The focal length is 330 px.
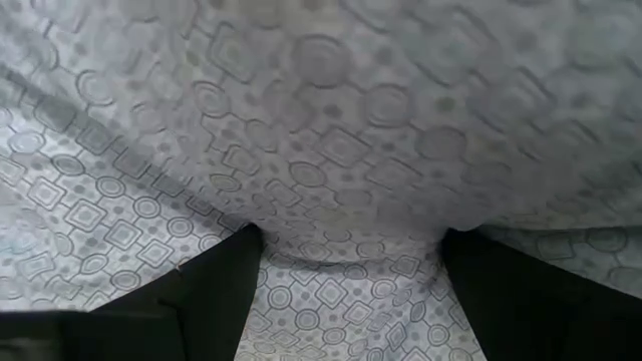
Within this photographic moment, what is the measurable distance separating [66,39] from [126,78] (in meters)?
0.02

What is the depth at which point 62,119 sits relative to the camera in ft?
0.29

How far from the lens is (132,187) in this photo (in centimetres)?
9.7

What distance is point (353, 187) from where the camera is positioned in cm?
8.2

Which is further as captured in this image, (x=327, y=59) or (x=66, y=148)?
(x=66, y=148)

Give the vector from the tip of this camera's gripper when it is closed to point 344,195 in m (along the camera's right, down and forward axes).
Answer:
(-0.006, -0.015, -0.025)

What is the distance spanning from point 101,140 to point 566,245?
131 mm

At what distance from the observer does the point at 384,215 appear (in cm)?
8.8

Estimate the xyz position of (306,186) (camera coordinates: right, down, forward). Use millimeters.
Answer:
(-5, 1, 84)

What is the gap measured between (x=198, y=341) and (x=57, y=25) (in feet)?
0.26

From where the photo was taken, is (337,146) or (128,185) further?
(128,185)

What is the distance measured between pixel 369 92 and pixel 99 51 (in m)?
0.07

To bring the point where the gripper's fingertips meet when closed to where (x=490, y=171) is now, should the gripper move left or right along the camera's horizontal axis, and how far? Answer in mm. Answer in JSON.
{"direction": "right", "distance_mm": 27}

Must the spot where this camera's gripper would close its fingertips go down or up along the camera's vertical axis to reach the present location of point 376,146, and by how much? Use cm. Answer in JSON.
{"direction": "up", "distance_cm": 2.6}

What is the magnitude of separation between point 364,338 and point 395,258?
32 millimetres

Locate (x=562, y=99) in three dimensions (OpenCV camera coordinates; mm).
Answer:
(45, -15, 61)

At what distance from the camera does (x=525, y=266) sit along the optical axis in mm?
73

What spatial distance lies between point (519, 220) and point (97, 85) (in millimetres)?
114

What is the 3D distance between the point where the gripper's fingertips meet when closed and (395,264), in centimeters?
1.5

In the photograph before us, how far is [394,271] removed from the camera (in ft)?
0.34

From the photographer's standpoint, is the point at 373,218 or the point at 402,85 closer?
the point at 402,85

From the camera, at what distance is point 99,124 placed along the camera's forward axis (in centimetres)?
8.8

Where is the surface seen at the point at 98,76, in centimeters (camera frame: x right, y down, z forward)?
(-5.6, -2.6, 8.0)

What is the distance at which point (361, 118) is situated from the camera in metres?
0.07

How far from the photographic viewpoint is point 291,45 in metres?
0.06
